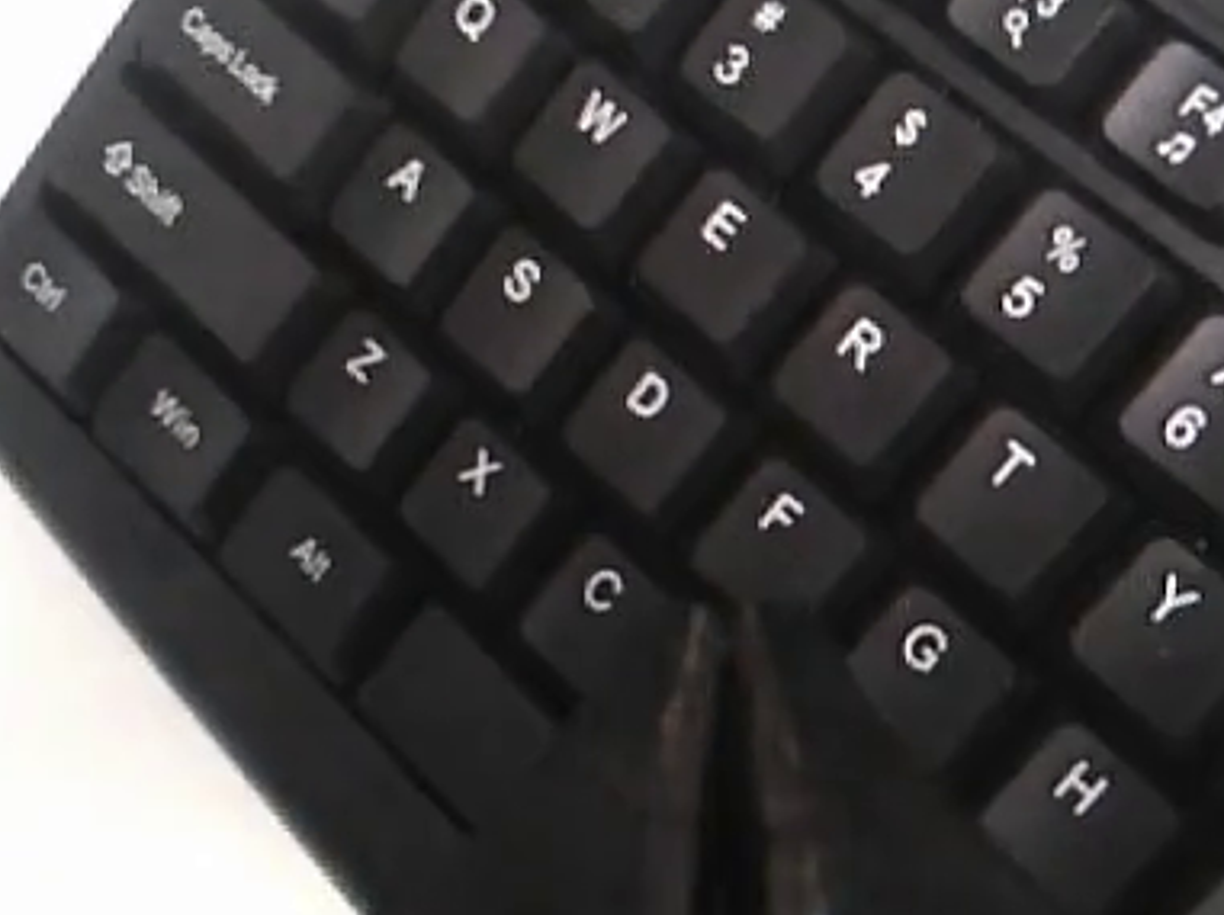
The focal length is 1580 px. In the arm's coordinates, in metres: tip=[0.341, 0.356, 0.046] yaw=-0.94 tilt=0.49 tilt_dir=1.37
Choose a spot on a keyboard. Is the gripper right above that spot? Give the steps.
Keyboard: at (676, 146)
Where the gripper would land: (848, 695)
Error right in the picture ≈ -0.020 m
Error up in the picture ≈ 0.056 m
Picture right, in the arm's axes = (cos(yaw), sin(yaw)) = (cos(-0.94), sin(-0.94)) = (0.590, -0.808)
Picture up, in the arm's axes = (-sin(yaw), cos(yaw)) = (0.808, 0.590)
Move = error right * picture right + error up * picture up = -0.020 * (0.590, -0.808) + 0.056 * (0.808, 0.590) = (0.033, 0.049) m
New position = tip + move = (0.341, 0.356) + (0.033, 0.049) = (0.374, 0.405) m
Distance to move = sqrt(0.033^2 + 0.049^2) = 0.059 m
Lined up (within 0.02 m)? 0.059 >= 0.02, so no
